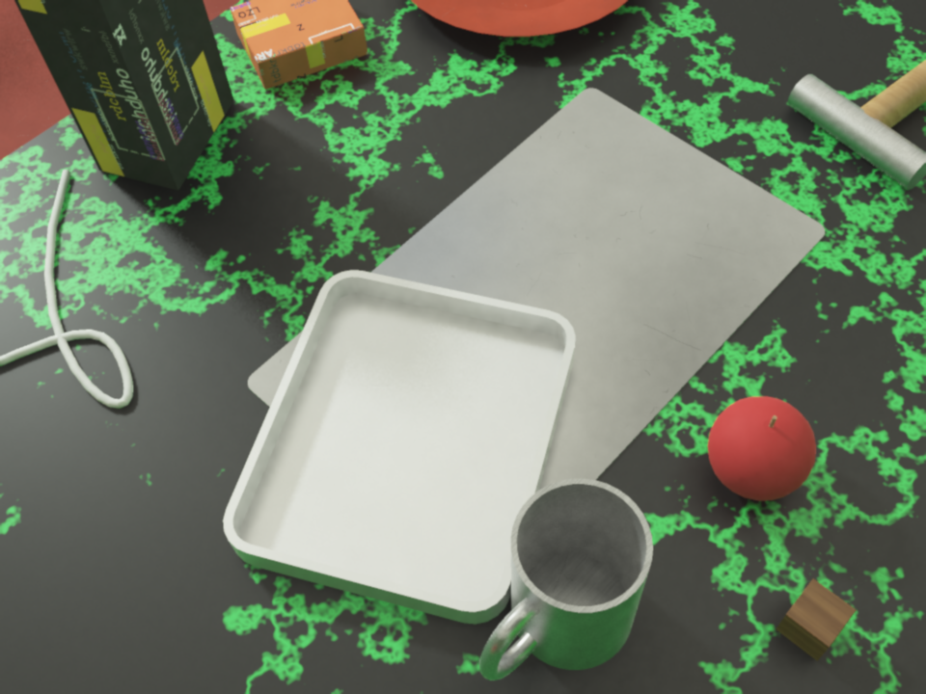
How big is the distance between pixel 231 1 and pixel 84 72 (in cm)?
164.2

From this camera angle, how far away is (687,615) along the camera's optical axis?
603 millimetres

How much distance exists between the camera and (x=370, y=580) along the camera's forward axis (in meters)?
0.597

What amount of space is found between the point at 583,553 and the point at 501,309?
0.169 metres

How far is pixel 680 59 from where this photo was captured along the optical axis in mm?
836

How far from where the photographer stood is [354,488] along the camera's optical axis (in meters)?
0.649

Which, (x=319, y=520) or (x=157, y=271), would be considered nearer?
(x=319, y=520)

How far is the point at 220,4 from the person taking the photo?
223.0 centimetres

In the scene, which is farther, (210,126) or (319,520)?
(210,126)

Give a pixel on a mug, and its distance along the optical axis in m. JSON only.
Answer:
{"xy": [572, 566], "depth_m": 0.617}

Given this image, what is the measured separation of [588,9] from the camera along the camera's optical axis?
2.788ft

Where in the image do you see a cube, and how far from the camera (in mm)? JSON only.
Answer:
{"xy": [815, 620], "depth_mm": 571}

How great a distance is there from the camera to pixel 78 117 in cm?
74.9

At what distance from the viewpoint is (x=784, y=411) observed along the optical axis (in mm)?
608

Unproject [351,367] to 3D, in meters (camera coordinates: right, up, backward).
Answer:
(-0.073, -0.014, -0.694)

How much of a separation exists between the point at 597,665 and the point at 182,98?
480 millimetres

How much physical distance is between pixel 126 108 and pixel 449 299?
0.256 metres

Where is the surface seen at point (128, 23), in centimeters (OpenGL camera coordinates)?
(-21.2, 20.5, -67.2)

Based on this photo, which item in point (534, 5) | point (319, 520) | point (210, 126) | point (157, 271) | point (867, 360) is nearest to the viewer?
point (319, 520)
